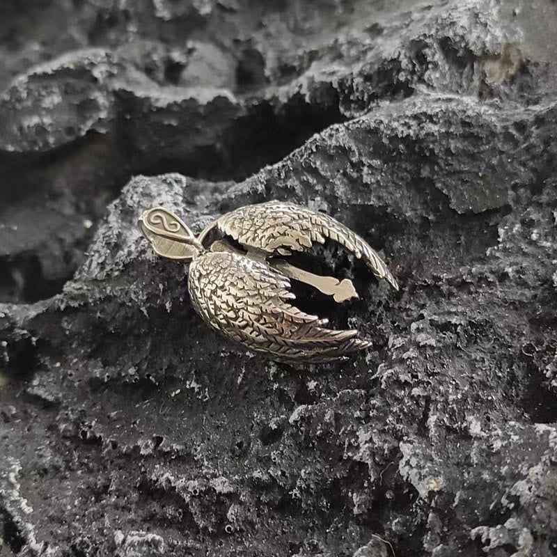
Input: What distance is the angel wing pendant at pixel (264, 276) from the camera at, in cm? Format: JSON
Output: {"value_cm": 14.5}
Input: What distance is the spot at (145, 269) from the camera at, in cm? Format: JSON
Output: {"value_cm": 16.1}
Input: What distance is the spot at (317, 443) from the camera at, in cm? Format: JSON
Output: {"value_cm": 14.1}
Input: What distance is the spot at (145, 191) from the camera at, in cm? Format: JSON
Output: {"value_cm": 16.8}
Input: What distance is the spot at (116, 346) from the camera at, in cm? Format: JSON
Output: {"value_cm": 16.2}
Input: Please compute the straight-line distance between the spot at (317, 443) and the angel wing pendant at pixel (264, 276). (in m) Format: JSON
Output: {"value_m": 0.028}
